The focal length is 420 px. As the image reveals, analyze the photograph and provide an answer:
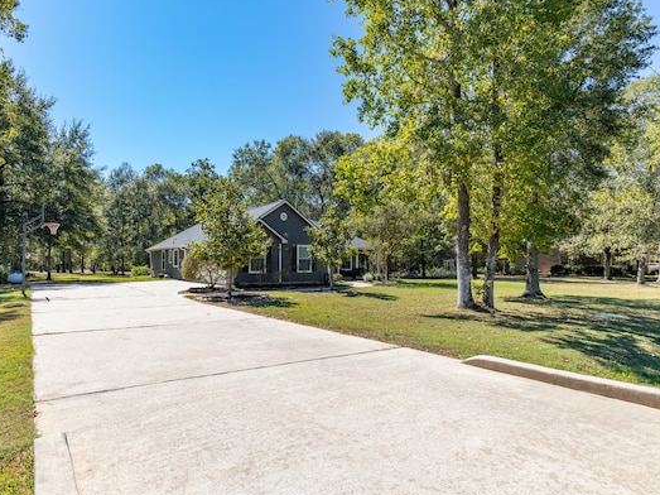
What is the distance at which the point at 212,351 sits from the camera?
667 centimetres

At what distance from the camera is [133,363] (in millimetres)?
5928

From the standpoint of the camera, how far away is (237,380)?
507 cm

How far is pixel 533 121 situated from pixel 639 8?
9108mm

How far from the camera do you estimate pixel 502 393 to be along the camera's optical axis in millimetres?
4667

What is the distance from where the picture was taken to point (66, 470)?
2809mm

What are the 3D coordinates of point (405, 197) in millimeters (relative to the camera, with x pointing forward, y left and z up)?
(12001, -2170, 1435)

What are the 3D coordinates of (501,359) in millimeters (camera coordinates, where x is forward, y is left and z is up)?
(5821, -2380, -1551)

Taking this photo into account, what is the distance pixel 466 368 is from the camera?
227 inches

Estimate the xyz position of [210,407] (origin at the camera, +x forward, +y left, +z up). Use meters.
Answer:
(4.15, 1.19, -1.59)

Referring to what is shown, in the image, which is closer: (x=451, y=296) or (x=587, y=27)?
(x=587, y=27)

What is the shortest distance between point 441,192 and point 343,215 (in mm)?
29666

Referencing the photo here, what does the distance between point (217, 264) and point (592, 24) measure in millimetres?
15298

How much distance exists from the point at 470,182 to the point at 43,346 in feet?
33.2

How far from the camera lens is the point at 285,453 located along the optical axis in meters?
3.14

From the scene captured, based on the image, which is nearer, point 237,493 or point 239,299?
point 237,493

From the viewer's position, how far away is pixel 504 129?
9.27 meters

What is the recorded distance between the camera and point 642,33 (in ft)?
46.1

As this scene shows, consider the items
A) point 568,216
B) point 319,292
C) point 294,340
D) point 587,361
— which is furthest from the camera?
point 319,292

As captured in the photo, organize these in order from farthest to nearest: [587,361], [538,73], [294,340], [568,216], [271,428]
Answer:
[568,216], [538,73], [294,340], [587,361], [271,428]

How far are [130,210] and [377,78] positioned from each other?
4081 centimetres

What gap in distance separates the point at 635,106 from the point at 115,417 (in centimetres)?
1996
